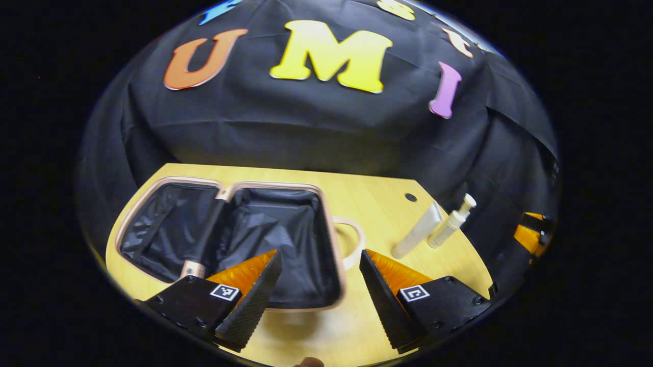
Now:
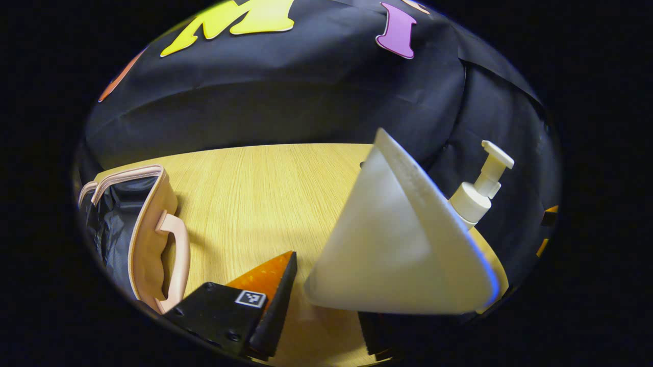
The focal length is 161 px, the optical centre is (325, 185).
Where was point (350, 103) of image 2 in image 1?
[404, 152]
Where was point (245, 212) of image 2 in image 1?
[355, 216]
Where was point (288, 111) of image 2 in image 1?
[367, 154]
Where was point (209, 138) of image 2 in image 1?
[309, 162]
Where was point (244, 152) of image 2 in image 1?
[336, 177]
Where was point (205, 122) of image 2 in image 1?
[309, 150]
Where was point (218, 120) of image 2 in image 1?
[320, 151]
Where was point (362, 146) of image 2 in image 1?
[405, 181]
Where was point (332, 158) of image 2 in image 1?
[390, 189]
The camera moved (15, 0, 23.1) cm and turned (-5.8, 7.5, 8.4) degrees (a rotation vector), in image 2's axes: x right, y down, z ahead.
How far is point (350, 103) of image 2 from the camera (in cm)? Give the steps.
Same point in image 1: (404, 152)
Lens distortion: too large to triangulate
Estimated depth ≈ 39.8 cm
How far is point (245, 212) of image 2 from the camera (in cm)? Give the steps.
Same point in image 1: (355, 216)
Lens distortion: too large to triangulate
Estimated depth ≈ 21.1 cm
